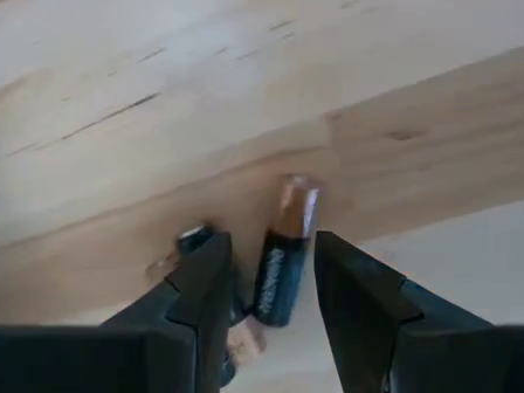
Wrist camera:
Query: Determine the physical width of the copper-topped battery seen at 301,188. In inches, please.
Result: 0.4 inches
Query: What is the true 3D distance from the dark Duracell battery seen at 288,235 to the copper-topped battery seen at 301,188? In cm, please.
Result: 1.5 centimetres
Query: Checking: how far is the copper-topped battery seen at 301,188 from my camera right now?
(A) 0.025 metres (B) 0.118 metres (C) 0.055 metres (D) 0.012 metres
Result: B
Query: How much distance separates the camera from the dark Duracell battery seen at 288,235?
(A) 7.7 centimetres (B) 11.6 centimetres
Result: B
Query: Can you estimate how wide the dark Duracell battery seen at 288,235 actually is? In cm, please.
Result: 1.3 centimetres
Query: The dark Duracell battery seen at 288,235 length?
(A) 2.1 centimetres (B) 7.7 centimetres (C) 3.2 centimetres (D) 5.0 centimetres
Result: D
